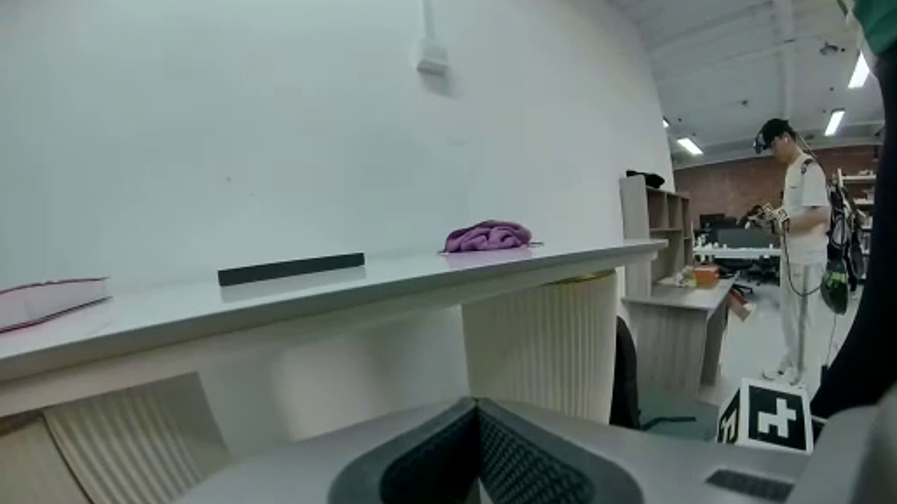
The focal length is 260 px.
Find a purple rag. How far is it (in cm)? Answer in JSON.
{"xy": [489, 238], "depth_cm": 43.8}
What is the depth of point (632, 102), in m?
1.249
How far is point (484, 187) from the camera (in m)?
0.752
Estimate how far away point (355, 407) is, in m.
0.599
